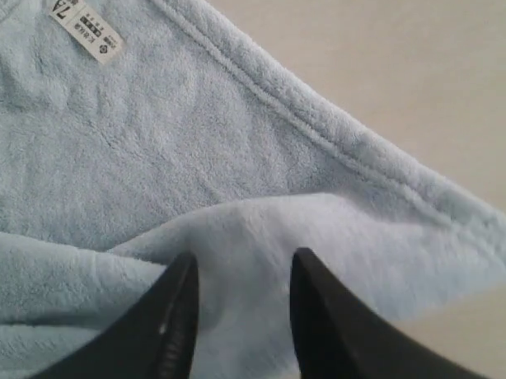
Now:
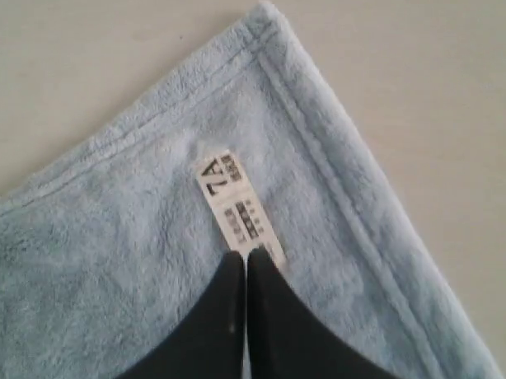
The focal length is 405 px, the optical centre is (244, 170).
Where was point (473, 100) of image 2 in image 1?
out of view
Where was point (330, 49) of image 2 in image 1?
out of view
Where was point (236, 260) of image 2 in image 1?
on the gripper
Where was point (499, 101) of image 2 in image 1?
out of view
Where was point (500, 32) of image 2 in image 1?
out of view
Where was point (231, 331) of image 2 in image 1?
on the gripper
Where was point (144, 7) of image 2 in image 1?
out of view
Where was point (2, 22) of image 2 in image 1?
out of view
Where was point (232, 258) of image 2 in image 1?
on the gripper
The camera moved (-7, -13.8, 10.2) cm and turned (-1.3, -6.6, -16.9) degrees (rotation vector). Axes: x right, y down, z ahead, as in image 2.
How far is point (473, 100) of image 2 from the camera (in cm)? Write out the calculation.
Match in image 1: out of view, so can't triangulate
Estimated depth: about 15.7 cm
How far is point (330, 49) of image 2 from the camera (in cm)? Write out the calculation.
Match in image 1: out of view, so can't triangulate
Estimated depth: about 17.6 cm
